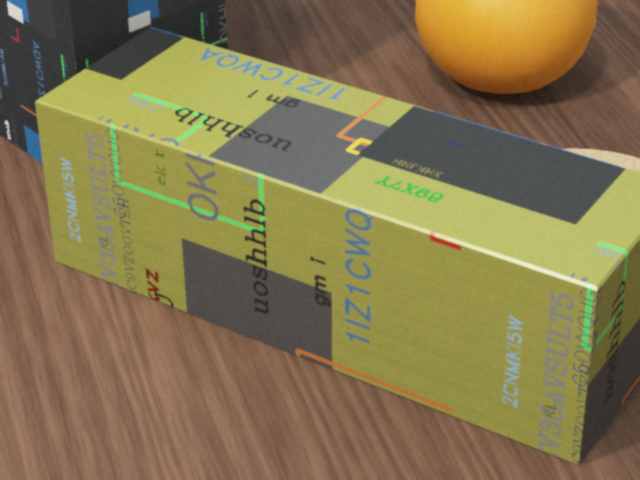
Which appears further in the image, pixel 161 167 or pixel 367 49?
pixel 367 49

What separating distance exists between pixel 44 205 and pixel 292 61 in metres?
0.149

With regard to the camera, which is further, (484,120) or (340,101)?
(484,120)

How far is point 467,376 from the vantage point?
51.0 cm

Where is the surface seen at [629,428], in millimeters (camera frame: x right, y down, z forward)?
(99, 60, 518)

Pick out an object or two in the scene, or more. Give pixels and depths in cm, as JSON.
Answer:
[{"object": "box", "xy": [355, 233], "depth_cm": 50.6}]

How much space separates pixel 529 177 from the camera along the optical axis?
20.23 inches

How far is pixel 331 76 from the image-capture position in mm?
711

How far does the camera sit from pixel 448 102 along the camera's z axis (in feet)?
2.268

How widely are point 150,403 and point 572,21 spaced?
0.249 meters

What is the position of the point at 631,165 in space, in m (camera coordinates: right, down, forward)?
(0.123, -0.029, 0.641)

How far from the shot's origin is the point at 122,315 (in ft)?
1.871

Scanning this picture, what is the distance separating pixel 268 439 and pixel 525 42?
0.731ft

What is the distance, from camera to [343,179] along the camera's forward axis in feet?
1.687

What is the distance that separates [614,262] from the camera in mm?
475

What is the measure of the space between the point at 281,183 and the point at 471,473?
0.108 meters

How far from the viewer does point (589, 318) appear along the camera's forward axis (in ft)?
1.548

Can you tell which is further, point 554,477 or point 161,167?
point 161,167
